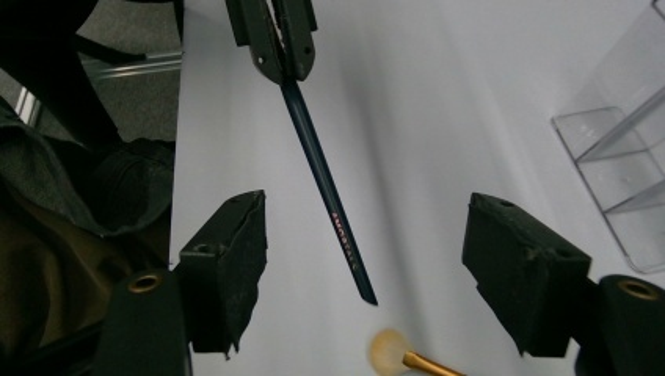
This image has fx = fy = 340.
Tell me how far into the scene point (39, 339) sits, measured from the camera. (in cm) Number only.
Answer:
26.9
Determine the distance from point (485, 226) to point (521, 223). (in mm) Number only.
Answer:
10
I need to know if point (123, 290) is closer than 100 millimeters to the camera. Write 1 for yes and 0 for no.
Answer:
1
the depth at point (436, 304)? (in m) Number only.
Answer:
0.215
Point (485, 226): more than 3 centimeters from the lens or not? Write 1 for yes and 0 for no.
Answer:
1
